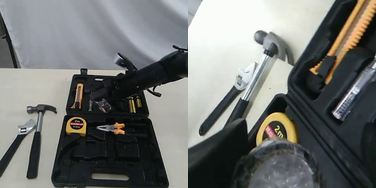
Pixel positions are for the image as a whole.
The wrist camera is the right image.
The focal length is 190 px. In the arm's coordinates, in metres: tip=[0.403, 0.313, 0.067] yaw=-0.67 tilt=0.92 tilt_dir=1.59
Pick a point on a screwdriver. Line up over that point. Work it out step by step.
Screwdriver: at (364, 80)
Spot straight below the gripper: (345, 143)
Gap right in the picture ≈ 0.019 m
Gap up in the picture ≈ 0.053 m
Picture right, in the arm's axes = (cos(yaw), sin(yaw)) = (cos(-0.67), sin(-0.67)) = (0.784, -0.621)
Picture up, in the arm's axes = (-sin(yaw), cos(yaw)) = (0.621, 0.784)
Move = gap right × picture right + gap up × picture up = 0.019 × (0.784, -0.621) + 0.053 × (0.621, 0.784) = (0.048, 0.030) m
New position = tip + move = (0.403, 0.313) + (0.048, 0.030) = (0.451, 0.343) m
Distance to move = √(0.048² + 0.030²) = 0.057 m
Lined up before the move (within 0.02 m)? 0.057 ≥ 0.02, so no
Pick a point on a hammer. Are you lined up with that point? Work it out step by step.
Hammer: at (259, 71)
Spot straight below the gripper: (345, 143)
Gap right in the picture ≈ -0.152 m
Gap up in the picture ≈ 0.110 m
Picture right, in the arm's axes = (cos(yaw), sin(yaw)) = (cos(-0.67), sin(-0.67)) = (0.784, -0.621)
Picture up, in the arm's axes = (-sin(yaw), cos(yaw)) = (0.621, 0.784)
Move = gap right × picture right + gap up × picture up = -0.152 × (0.784, -0.621) + 0.110 × (0.621, 0.784) = (-0.051, 0.181) m
New position = tip + move = (0.403, 0.313) + (-0.051, 0.181) = (0.352, 0.494) m
Distance to move = √((-0.051)² + 0.181²) = 0.188 m
Lined up (within 0.02 m)? 0.188 ≥ 0.02, so no
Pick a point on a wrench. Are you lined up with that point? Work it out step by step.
Wrench: at (225, 105)
Spot straight below the gripper: (345, 143)
Gap right in the picture ≈ -0.243 m
Gap up in the picture ≈ 0.067 m
Picture right, in the arm's axes = (cos(yaw), sin(yaw)) = (cos(-0.67), sin(-0.67)) = (0.784, -0.621)
Picture up, in the arm's axes = (-sin(yaw), cos(yaw)) = (0.621, 0.784)
Move = gap right × picture right + gap up × picture up = -0.243 × (0.784, -0.621) + 0.067 × (0.621, 0.784) = (-0.149, 0.203) m
New position = tip + move = (0.403, 0.313) + (-0.149, 0.203) = (0.254, 0.516) m
Distance to move = √((-0.149)² + 0.203²) = 0.252 m
Lined up (within 0.02 m)? 0.252 ≥ 0.02, so no
